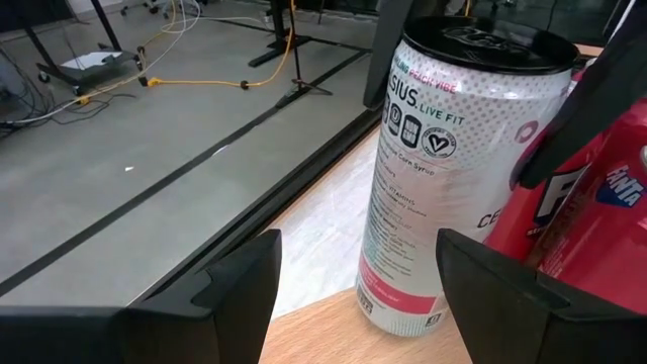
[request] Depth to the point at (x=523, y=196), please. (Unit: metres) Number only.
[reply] 0.16
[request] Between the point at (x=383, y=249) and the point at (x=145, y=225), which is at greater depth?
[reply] point at (x=145, y=225)
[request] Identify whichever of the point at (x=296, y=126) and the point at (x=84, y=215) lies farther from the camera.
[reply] point at (x=296, y=126)
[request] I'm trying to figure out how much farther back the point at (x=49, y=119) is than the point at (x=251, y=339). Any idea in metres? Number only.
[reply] 2.16
